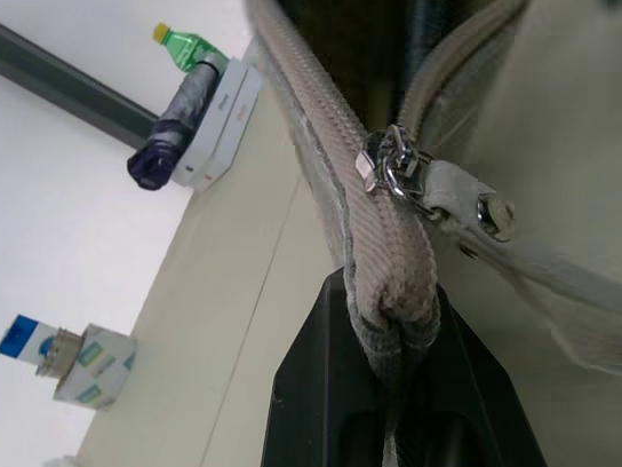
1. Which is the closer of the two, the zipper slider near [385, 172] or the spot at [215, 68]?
the zipper slider near [385, 172]
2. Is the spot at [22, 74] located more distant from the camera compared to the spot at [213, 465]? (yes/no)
yes
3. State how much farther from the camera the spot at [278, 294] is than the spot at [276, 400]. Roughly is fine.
approximately 235 mm
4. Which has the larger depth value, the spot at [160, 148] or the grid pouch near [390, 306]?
the spot at [160, 148]
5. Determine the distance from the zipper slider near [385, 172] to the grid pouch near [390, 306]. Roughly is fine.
approximately 20 mm
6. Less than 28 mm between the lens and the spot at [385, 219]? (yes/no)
no
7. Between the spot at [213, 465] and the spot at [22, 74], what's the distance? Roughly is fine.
approximately 878 mm
